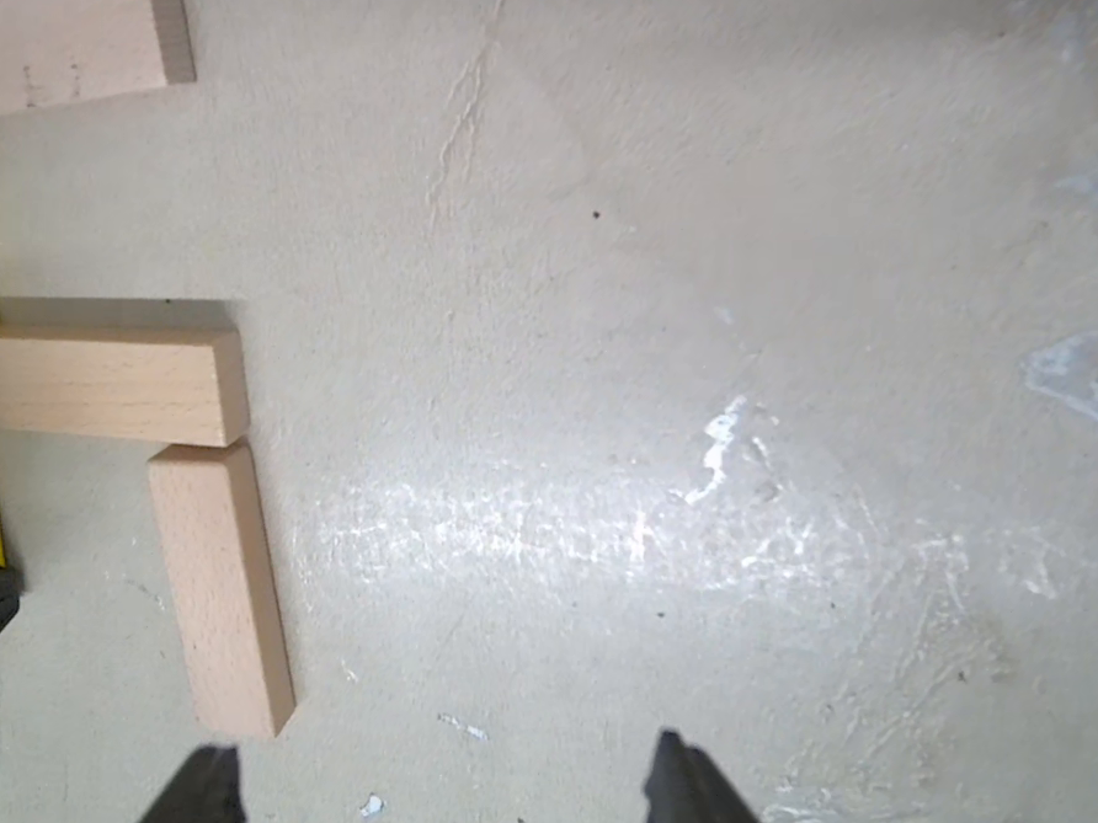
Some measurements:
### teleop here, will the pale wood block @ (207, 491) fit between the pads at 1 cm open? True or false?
false

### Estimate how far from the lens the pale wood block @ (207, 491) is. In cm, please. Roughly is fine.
25

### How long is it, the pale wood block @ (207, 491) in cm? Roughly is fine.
9

